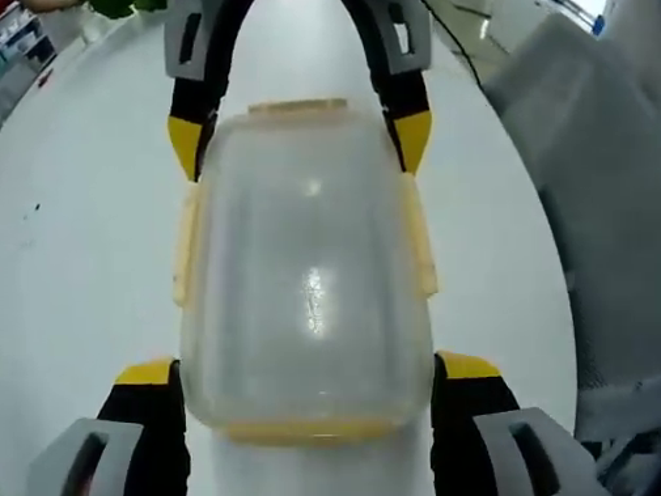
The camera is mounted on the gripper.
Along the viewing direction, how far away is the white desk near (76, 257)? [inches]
Seen from the camera, the white desk near (76, 257) lies at a depth of 7.3 inches.
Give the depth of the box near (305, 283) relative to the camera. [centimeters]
The distance from the camera to the box near (305, 283) is 15.7 centimeters.
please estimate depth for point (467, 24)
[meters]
From where the picture was taken, point (467, 24) is about 2.054 meters away.
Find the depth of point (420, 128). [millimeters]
Point (420, 128) is at a depth of 134 millimeters.
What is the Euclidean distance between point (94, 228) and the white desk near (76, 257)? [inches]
The 3D distance between point (94, 228) and the white desk near (76, 257) comes to 1.4 inches.
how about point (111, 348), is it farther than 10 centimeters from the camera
yes
